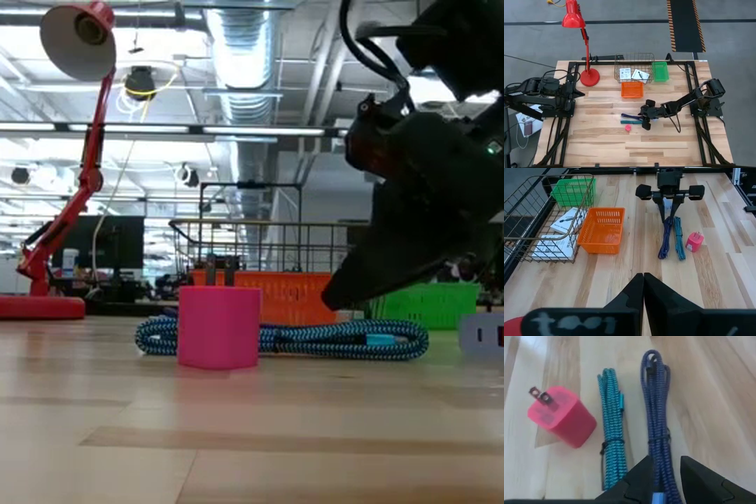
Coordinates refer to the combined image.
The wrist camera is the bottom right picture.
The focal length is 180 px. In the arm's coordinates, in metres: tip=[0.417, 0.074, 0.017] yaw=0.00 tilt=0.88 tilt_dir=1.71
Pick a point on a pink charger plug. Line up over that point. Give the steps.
Pink charger plug: at (562, 417)
Spot straight below the gripper: (670, 472)
Offset right in the picture ≈ -0.073 m
Offset up in the picture ≈ 0.035 m
Picture right, in the arm's axes = (cos(yaw), sin(yaw)) = (cos(0.00), sin(0.00)) = (1.000, 0.000)
Picture up, in the arm's axes = (-sin(yaw), cos(yaw)) = (0.000, 1.000)
Move = offset right · picture right + offset up · picture up = -0.073 · (1.000, 0.000) + 0.035 · (0.000, 1.000) = (-0.073, 0.035) m
New position = tip + move = (0.417, 0.074) + (-0.073, 0.035) = (0.344, 0.109) m
Length of the move = √((-0.073)² + 0.035²) = 0.081 m
Lined up before the move (within 0.02 m)? 0.081 ≥ 0.02, so no
